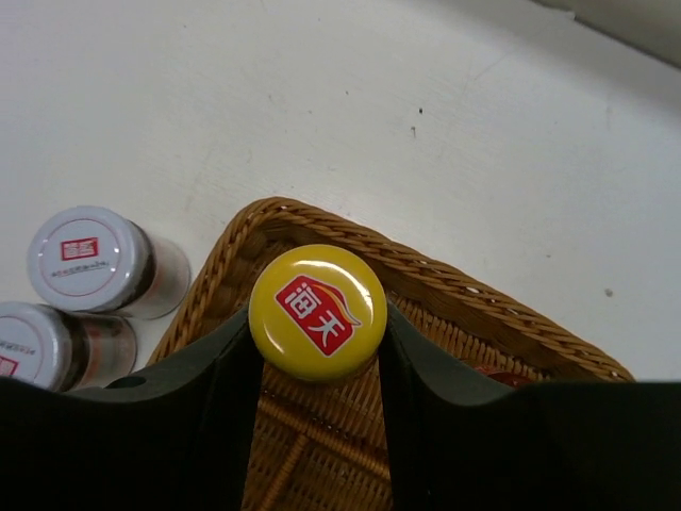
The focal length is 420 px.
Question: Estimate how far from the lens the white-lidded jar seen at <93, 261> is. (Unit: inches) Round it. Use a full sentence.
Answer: The camera sees the white-lidded jar seen at <93, 261> at a depth of 9 inches.

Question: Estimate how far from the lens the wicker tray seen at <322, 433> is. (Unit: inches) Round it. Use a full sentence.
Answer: The camera sees the wicker tray seen at <322, 433> at a depth of 10 inches.

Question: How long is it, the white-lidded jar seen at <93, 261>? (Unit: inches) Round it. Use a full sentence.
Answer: Based on the photo, the length of the white-lidded jar seen at <93, 261> is estimated at 4 inches.

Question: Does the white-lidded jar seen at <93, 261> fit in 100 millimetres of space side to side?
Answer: Yes.

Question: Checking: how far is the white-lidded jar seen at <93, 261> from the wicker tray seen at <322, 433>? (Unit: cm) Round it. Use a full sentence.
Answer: Going straight from the white-lidded jar seen at <93, 261> to the wicker tray seen at <322, 433> covers 17 centimetres.

